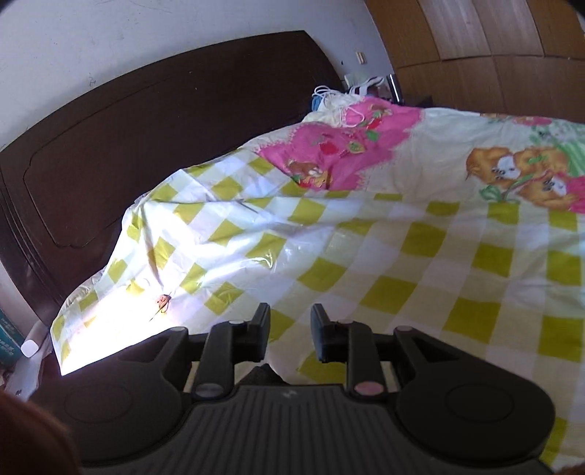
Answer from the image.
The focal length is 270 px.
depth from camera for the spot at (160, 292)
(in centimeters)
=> 50.0cm.
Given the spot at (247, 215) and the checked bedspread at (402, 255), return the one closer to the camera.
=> The checked bedspread at (402, 255).
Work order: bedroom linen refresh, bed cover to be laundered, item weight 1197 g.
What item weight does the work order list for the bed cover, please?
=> 1197 g.
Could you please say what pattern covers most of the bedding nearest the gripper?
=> Yellow-green and white checks.
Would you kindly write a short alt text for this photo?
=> A black gripper reaches toward a bed with a colourful cover and a dark headboard, seen at a tilt.
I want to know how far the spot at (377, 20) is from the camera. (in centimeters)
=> 155.0cm.
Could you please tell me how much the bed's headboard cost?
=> Sorry, the photo can't show that.
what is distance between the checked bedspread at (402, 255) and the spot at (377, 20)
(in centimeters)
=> 222.3cm.
